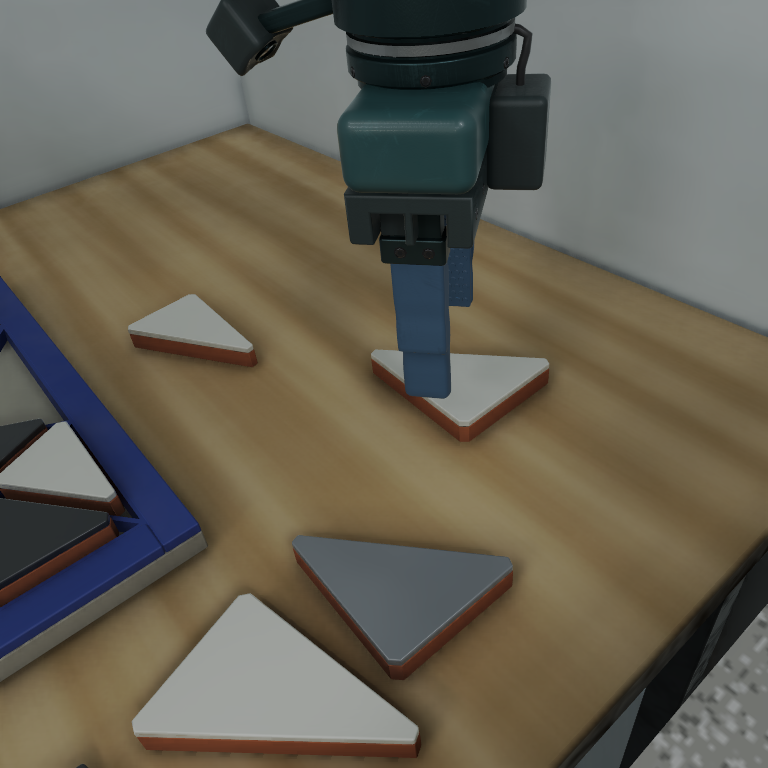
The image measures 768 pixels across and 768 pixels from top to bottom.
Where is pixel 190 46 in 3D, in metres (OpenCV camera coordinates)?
(-0.200, -0.349, 0.700)

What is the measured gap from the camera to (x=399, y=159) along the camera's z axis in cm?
22.7

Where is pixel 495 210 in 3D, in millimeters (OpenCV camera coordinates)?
(88, -137, 536)

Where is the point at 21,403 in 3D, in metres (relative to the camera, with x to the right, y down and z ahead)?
(-0.210, 0.011, 0.392)

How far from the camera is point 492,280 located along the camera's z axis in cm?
47.2

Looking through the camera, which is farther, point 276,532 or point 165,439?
point 165,439

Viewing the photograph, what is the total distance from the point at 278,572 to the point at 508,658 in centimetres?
10.6

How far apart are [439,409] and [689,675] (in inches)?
13.47

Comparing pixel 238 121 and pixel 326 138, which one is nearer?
pixel 326 138

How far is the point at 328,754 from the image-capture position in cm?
24.2

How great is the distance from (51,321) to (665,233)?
1.387ft

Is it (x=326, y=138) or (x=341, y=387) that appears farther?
(x=326, y=138)

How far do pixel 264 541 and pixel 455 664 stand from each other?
0.106 metres

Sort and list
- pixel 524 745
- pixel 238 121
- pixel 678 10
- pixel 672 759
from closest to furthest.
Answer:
pixel 672 759, pixel 524 745, pixel 678 10, pixel 238 121

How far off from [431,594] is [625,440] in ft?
0.458

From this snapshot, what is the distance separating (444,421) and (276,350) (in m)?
0.132

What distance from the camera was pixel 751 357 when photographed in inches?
15.18

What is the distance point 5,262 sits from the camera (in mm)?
562

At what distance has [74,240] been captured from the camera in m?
0.582

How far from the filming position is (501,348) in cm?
41.3

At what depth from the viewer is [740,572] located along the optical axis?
0.294 meters

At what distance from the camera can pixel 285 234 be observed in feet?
1.817

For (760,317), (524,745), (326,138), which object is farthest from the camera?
(326,138)
